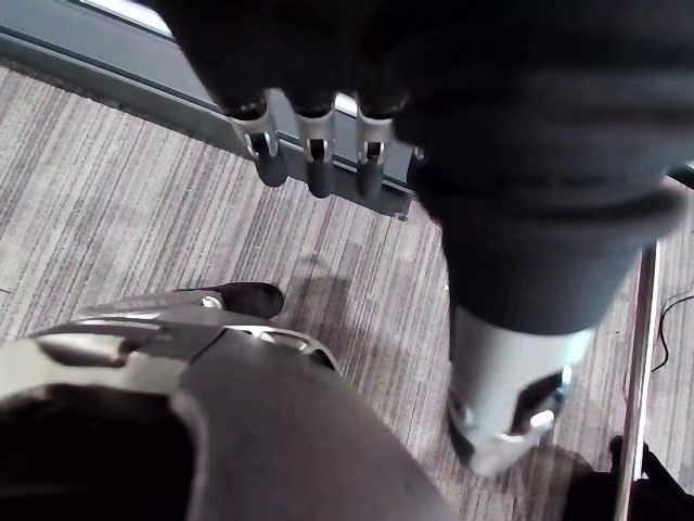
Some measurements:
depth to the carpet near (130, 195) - 538 mm
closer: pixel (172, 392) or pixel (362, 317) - Pixel (172, 392)
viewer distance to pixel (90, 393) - 112 mm
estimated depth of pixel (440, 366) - 620 mm
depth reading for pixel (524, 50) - 46 mm
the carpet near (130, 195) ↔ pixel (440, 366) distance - 616 mm
